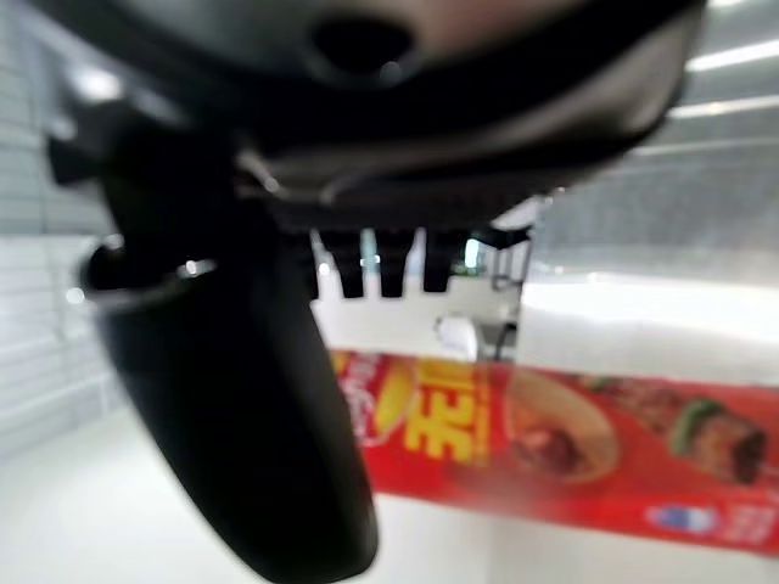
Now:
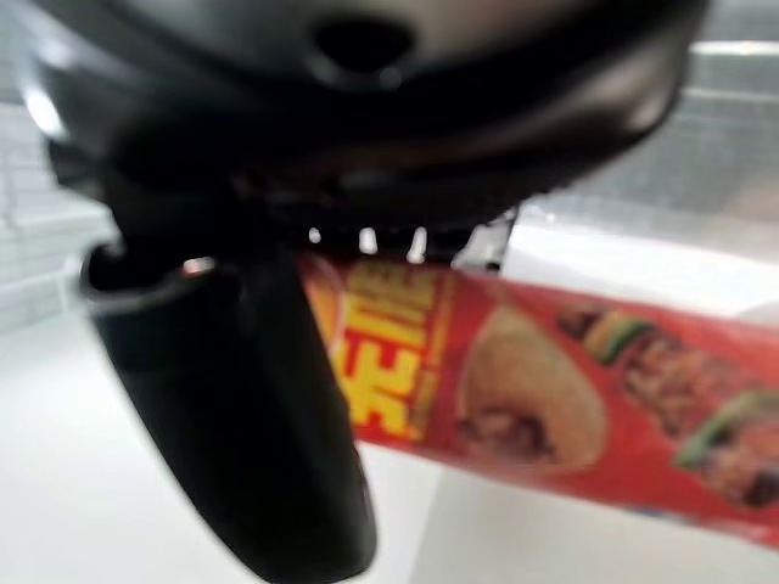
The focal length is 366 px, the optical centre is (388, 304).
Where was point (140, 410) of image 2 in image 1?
on the gripper
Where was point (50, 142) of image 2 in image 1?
on the gripper
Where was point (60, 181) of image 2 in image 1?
on the gripper
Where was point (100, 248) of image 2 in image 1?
on the gripper
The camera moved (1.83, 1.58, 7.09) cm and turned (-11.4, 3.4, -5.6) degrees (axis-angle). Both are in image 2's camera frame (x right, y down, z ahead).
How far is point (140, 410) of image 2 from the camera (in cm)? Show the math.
In image 1: it moves with the camera, so can't triangulate
Estimated depth: about 6.2 cm
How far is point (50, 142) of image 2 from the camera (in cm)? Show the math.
In image 1: it moves with the camera, so can't triangulate
Estimated depth: about 5.2 cm
